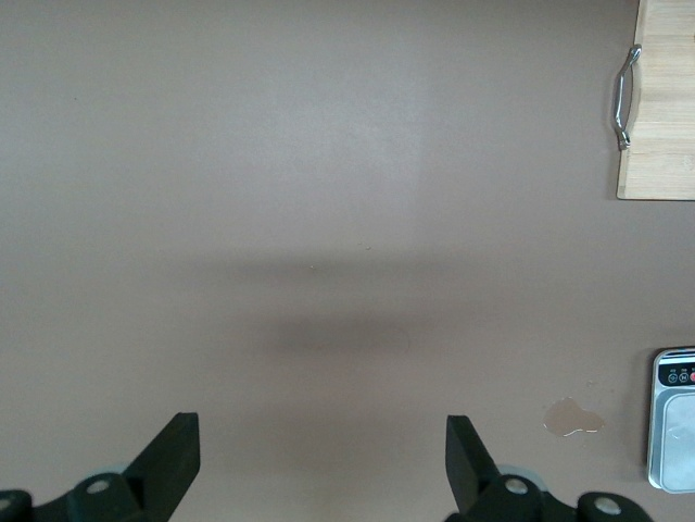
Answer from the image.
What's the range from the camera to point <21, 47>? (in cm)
~47.8 cm
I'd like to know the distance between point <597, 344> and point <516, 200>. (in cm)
~22.7 cm
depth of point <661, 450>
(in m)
~0.556 m
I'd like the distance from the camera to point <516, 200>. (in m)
~0.522 m
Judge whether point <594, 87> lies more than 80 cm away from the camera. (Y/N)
N
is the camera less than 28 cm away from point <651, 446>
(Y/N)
N
